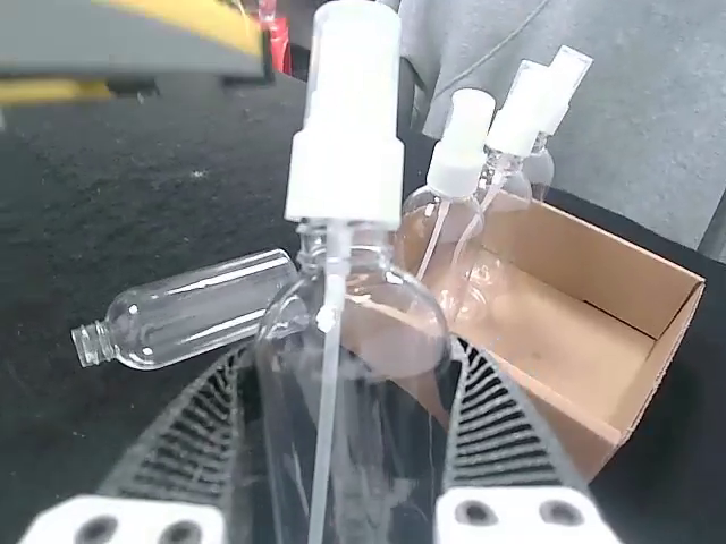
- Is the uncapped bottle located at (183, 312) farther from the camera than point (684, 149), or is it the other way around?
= point (684, 149)
